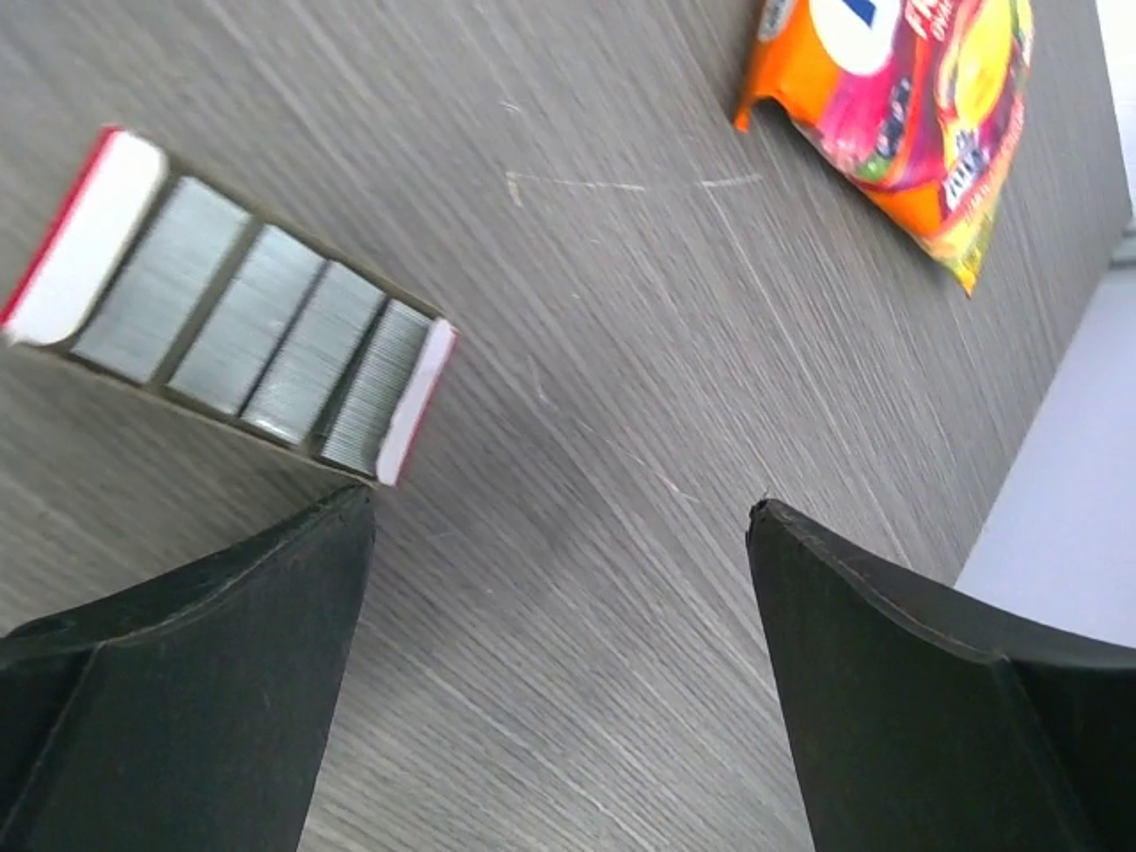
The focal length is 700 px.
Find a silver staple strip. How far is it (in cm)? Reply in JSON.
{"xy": [160, 284], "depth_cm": 11.9}
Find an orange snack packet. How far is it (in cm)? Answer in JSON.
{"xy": [906, 89], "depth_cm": 22.0}
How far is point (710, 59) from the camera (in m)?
0.207
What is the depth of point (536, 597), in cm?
18.4
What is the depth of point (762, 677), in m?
0.247
